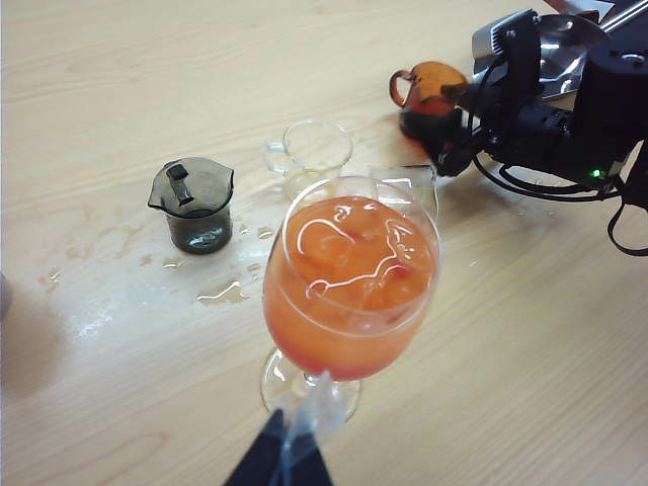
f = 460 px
point 615,71 camera distance: 308 millimetres
nearer of point 5,192 and point 118,15: Point 5,192
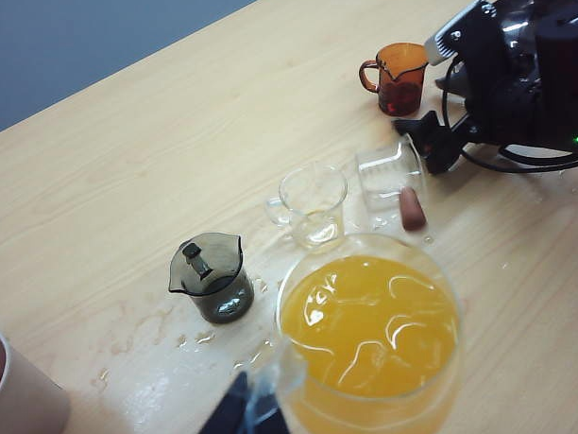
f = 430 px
point 508,60 camera distance: 374 millimetres
nearer of point 548,106 and point 273,121: Point 548,106
